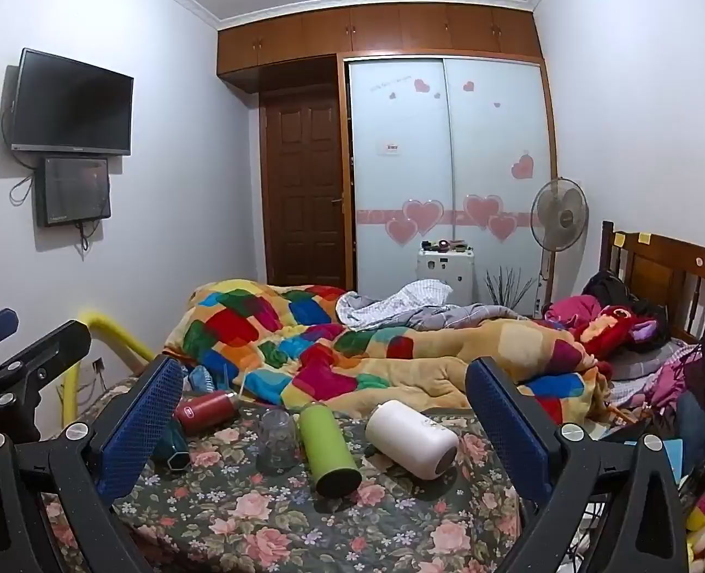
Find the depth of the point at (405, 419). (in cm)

I'd say 46.9 centimeters.

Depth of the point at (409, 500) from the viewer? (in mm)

It's 405 millimeters away.

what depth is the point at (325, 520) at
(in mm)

Estimated at 375 millimeters.

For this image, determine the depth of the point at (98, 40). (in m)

The camera is 0.955 meters from the point at (98, 40).

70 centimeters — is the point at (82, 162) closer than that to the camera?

no

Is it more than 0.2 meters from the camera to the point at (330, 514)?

yes

